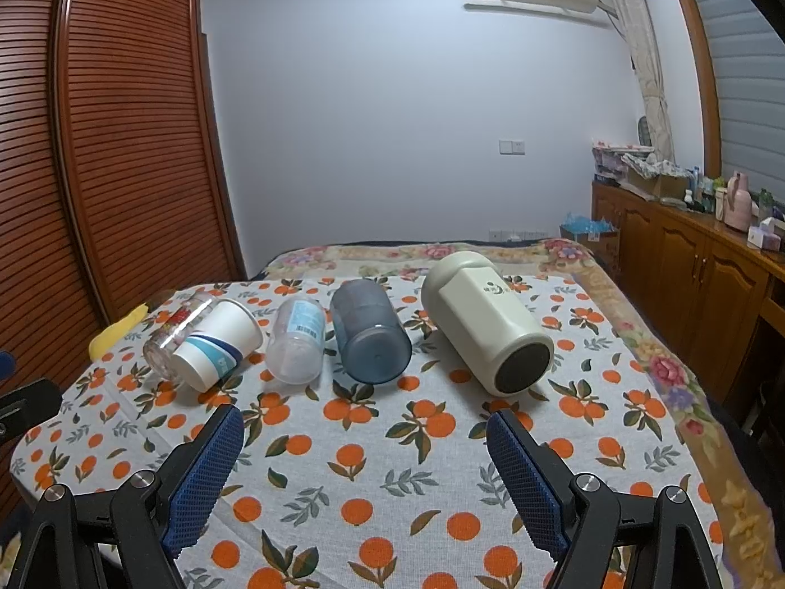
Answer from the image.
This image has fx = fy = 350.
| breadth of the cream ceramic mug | 0.07m. |
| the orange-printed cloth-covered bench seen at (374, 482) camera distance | 0.22m. |
